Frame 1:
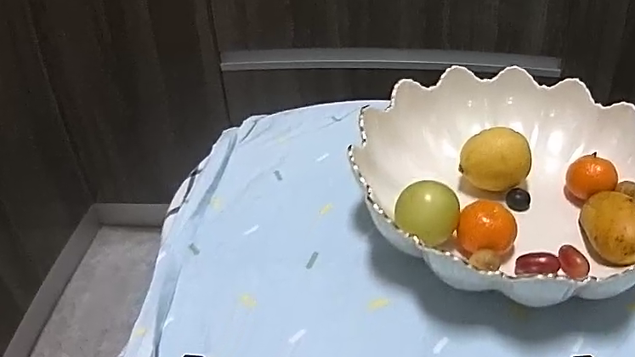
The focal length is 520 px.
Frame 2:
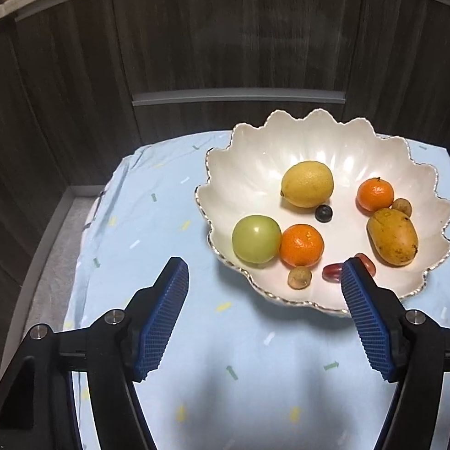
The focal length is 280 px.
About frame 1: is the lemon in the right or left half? right
